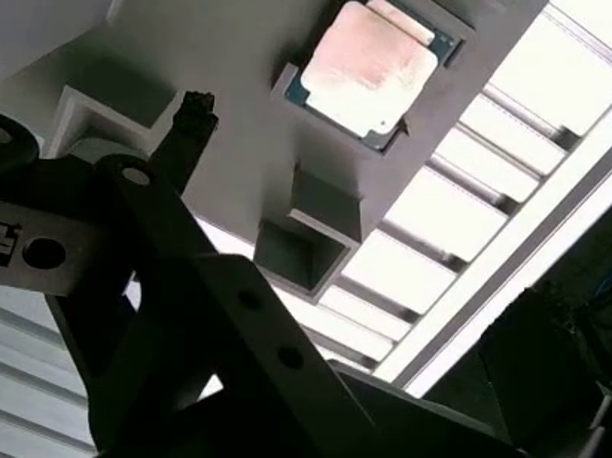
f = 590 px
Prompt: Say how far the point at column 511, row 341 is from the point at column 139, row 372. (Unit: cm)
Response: 8.4 centimetres

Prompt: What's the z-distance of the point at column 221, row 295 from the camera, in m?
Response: 0.084 metres

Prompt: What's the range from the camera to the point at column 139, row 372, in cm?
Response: 9.5 centimetres

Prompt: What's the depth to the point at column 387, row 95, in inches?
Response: 9.2 inches

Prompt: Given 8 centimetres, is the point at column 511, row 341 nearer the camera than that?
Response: No

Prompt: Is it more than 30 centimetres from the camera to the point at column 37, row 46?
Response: No

